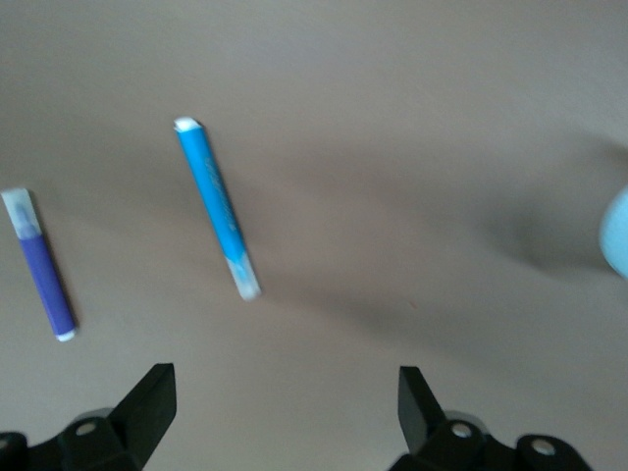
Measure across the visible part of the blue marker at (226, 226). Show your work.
True span ~ 13.7 cm
Edge pixels: (184, 117), (254, 297)
Span in the image = sqrt((254 - 184)**2 + (297 - 117)**2) = 193 px
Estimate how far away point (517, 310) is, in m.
0.279
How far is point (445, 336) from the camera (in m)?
0.294
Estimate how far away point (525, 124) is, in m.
0.227
